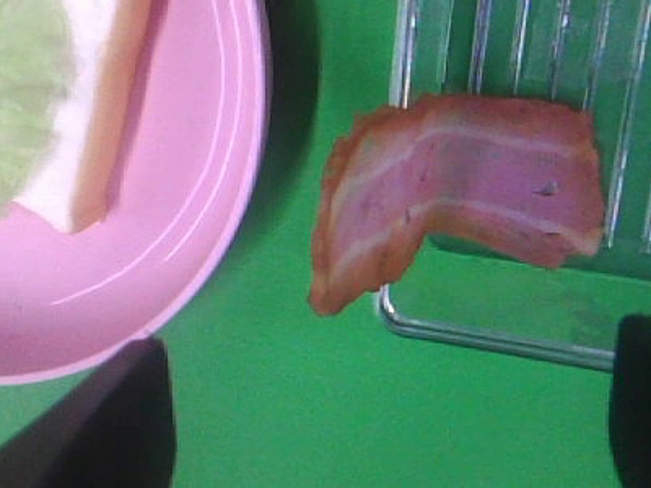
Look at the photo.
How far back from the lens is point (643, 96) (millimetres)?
It's 223 mm away.
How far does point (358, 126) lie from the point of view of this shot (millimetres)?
161 mm, roughly.
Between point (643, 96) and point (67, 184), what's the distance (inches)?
Looks like 6.7 in.
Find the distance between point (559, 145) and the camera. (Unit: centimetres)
22.9 cm, roughly.
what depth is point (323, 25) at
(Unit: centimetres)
Roughly 23.9 cm from the viewpoint.
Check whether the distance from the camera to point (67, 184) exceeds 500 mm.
No
